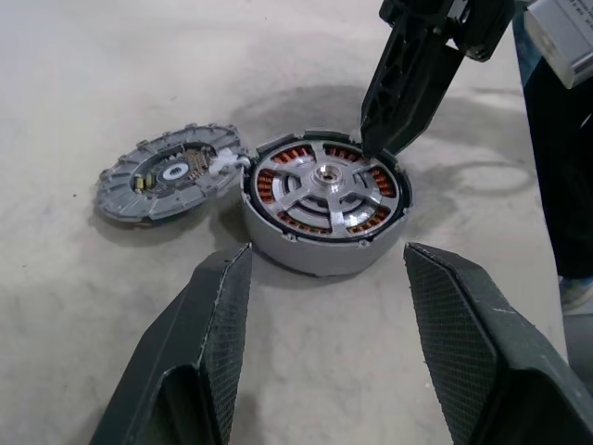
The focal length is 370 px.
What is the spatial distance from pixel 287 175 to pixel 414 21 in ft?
0.307

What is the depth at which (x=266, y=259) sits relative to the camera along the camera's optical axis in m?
0.181

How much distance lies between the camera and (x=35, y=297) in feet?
0.538

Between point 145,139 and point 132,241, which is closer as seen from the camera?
point 132,241

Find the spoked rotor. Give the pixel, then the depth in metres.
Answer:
[325, 185], 0.180 metres

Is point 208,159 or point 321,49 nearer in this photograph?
point 208,159

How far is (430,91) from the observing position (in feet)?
0.614

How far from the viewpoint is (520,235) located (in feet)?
0.641

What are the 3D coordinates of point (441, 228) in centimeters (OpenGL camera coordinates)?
(7.9, -0.1, -19.9)

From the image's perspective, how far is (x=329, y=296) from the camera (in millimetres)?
168

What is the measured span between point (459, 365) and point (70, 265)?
17.5 centimetres

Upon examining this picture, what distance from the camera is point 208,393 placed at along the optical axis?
2.49 inches

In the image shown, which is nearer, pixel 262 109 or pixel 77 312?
pixel 77 312

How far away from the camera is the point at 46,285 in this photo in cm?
16.9

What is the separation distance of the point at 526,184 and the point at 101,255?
9.67 inches

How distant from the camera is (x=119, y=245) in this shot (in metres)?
0.185

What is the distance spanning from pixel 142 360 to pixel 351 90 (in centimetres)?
28.4

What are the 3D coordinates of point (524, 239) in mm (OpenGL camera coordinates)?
(122, -6, -194)
